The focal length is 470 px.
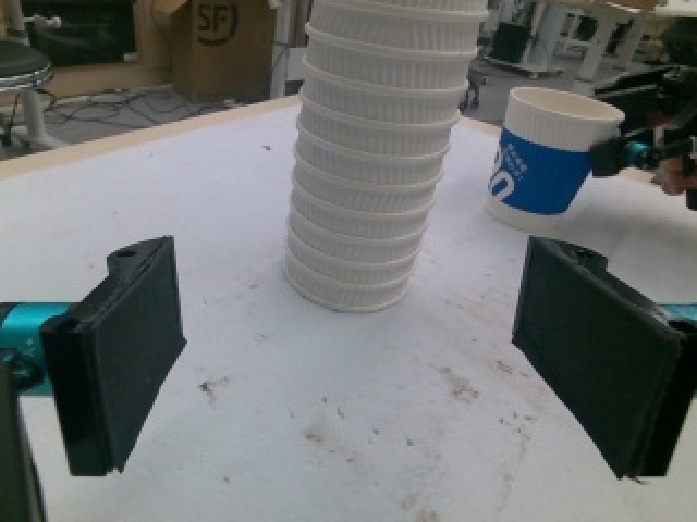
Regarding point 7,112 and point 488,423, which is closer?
point 488,423

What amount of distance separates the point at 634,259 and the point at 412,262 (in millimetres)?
203

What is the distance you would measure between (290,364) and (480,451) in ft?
0.29

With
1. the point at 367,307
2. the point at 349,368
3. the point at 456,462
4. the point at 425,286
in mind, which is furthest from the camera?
the point at 425,286

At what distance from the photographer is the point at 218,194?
0.35 metres

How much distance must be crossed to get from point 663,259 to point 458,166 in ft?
0.62

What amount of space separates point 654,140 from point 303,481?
310 mm

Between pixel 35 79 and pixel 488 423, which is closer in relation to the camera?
pixel 488 423

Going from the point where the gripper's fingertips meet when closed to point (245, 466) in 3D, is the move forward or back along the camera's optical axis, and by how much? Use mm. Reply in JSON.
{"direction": "forward", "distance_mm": 60}

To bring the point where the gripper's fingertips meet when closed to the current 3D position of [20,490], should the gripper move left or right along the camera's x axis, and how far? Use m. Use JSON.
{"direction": "left", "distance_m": 0.032}

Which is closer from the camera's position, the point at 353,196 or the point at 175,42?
the point at 353,196

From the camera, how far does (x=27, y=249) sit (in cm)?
25.7

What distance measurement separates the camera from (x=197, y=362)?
211mm

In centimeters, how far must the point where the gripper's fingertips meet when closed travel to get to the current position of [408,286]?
17.9

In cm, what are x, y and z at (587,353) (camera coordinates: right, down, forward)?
(4.2, 1.6, 8.7)

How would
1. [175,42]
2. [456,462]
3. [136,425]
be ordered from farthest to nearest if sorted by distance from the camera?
[175,42] > [456,462] > [136,425]

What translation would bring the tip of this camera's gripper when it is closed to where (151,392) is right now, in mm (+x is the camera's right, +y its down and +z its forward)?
(-37, 17, -28)

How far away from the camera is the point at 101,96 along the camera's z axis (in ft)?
7.68

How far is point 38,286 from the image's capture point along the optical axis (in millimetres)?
234

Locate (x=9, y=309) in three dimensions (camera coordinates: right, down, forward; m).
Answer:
(-0.060, 0.009, 0.078)

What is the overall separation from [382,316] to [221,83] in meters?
2.57

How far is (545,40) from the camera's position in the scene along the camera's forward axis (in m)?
4.06

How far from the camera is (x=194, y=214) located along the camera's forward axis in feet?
1.05

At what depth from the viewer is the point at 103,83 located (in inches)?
94.40

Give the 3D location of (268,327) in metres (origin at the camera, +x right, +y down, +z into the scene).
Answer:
(-0.041, 0.034, 0.239)

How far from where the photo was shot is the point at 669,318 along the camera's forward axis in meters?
0.07

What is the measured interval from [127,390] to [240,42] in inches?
107.06
